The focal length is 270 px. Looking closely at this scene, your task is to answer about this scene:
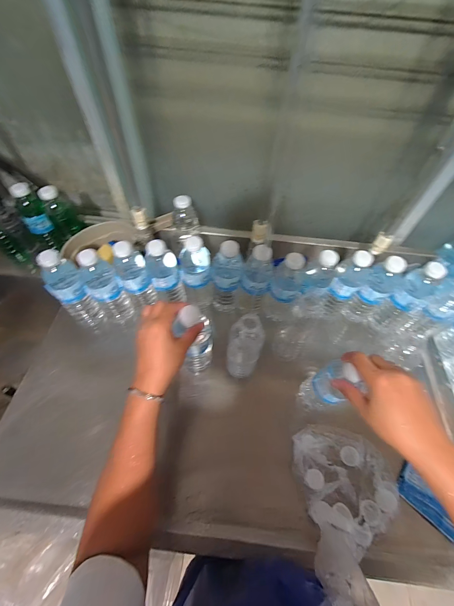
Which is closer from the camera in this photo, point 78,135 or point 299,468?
point 299,468

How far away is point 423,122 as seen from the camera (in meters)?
0.64

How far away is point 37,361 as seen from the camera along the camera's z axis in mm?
582

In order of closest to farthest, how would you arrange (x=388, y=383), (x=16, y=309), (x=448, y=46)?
(x=388, y=383), (x=448, y=46), (x=16, y=309)

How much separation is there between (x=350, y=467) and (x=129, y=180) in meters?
0.79

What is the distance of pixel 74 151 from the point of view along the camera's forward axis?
660 millimetres

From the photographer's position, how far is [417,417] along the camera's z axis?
0.30 meters

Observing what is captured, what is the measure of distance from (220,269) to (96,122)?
0.41 m

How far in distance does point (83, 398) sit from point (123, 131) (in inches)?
23.39

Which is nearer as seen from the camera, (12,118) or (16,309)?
(12,118)

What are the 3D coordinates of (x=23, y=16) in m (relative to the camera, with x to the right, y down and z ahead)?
(-0.363, -0.508, 0.472)

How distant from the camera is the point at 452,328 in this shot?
1.885 ft

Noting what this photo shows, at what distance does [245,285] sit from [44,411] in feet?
1.57

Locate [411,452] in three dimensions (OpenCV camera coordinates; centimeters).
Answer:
(20.3, 16.5, 29.2)

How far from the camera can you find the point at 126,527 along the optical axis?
0.32 m

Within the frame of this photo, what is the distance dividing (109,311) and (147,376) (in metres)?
0.31

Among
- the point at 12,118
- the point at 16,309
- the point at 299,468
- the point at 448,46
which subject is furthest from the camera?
the point at 16,309

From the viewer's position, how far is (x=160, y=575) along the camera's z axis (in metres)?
0.62

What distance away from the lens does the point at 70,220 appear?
0.62 metres

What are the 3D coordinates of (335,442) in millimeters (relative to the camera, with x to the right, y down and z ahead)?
(206, 265, 503)

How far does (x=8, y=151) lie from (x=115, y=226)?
344mm

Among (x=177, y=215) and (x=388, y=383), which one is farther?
(x=177, y=215)

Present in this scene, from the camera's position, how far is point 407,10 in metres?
0.53
